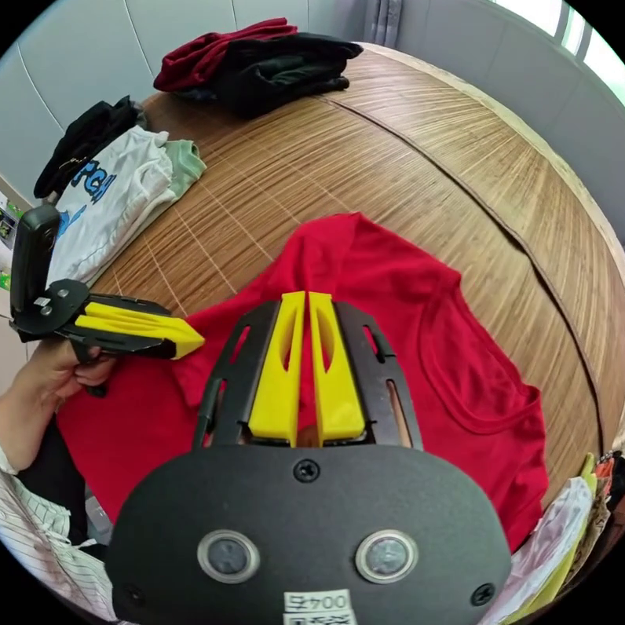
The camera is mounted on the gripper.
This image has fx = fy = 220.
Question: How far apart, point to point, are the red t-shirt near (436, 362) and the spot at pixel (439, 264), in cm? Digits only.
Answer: 10.9

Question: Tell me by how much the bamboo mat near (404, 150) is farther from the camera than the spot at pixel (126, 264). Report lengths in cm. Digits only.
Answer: 4.9

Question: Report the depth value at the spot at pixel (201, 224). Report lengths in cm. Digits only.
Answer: 25.6

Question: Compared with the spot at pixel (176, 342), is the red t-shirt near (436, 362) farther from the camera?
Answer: Yes

